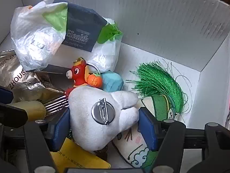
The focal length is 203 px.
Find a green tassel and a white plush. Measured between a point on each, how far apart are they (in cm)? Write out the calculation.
Green tassel: at (157, 83), depth ≈ 22.1 cm
White plush: at (103, 118), depth ≈ 13.3 cm
Offset in the image plane ≈ 6.2 cm
Depth offset = 22.1 − 13.3 = 8.8 cm
Distance = √(offset in the image plane² + depth offset²) = √(6.2² + 8.8²) = 10.8 cm
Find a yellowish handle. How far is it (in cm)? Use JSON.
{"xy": [33, 110], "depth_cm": 18.2}
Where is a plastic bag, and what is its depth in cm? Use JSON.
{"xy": [52, 40], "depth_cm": 18.3}
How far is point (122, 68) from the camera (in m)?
0.246
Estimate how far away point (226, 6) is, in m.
0.156
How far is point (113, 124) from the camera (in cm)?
13.5
